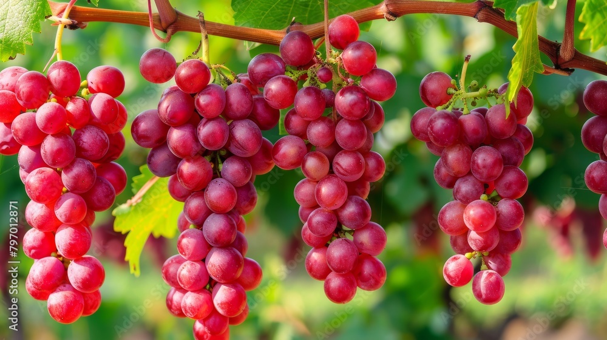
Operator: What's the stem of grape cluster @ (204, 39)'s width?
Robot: 0.4 centimeters
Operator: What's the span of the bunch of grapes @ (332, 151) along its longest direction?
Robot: 15.4 centimeters
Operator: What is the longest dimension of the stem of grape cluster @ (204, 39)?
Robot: 3.0 centimeters
